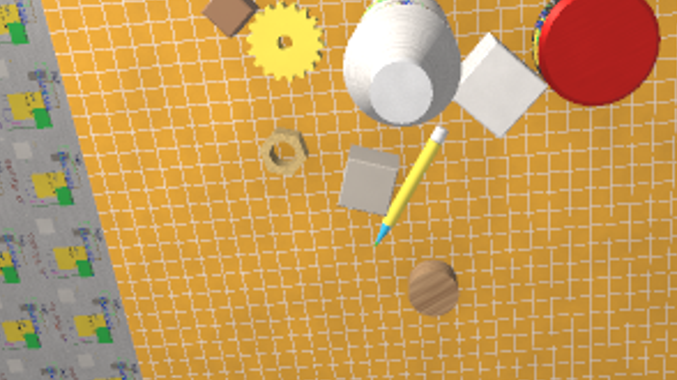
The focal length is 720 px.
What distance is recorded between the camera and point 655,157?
1.807 feet

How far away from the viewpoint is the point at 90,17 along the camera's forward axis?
0.557 metres

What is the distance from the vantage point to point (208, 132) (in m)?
0.579

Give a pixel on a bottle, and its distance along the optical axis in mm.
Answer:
(401, 77), 341 mm

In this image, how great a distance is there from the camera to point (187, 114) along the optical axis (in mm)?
575

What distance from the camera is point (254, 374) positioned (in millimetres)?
652

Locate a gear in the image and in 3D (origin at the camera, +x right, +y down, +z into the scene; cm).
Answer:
(272,44), at (-4.7, -10.5, 53.6)

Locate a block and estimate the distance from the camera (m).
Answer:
(498, 86), 0.495 m

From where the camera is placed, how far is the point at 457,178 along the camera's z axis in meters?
0.572

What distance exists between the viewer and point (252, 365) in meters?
0.648
